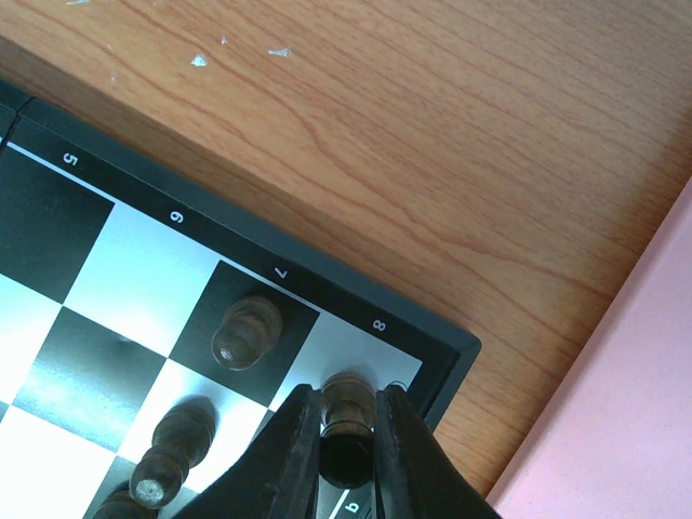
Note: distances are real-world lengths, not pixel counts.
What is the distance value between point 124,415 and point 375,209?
9.5 centimetres

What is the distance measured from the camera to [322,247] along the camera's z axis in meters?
0.13

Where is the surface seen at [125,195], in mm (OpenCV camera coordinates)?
(-59, -17, 113)

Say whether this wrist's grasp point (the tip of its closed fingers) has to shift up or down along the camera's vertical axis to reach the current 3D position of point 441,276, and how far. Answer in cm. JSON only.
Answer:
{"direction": "up", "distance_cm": 2.8}

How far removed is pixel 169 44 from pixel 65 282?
0.07m

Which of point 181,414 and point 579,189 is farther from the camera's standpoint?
point 579,189

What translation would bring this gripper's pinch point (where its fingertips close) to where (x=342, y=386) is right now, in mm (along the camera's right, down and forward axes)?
(-2, 0, 18)

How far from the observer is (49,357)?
4.54 inches

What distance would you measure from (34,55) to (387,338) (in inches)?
5.23

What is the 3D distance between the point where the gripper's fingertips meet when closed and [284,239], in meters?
0.05

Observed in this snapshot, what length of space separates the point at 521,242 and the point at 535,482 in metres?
0.08

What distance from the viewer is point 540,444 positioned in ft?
0.46

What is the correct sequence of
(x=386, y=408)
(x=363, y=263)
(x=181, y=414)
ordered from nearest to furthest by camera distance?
(x=386, y=408) < (x=181, y=414) < (x=363, y=263)

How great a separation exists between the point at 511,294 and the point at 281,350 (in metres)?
0.08

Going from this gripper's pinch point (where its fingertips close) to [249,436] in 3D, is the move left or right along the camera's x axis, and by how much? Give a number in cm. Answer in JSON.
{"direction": "left", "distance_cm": 2.9}

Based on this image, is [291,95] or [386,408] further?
[291,95]

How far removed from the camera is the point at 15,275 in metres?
0.11

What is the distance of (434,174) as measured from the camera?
134mm

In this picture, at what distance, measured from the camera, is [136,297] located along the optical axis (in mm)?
116

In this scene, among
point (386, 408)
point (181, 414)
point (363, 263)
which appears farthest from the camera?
point (363, 263)

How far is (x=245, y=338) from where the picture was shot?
0.09 meters

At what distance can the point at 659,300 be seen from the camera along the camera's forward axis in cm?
13.9

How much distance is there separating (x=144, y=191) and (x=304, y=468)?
3.34 inches

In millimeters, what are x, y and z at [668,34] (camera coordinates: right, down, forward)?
(103, -72, 135)

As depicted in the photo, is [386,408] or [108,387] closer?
[386,408]

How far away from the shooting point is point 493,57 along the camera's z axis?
0.433 feet

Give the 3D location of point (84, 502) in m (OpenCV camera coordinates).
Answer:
(-0.075, 0.069, 0.119)
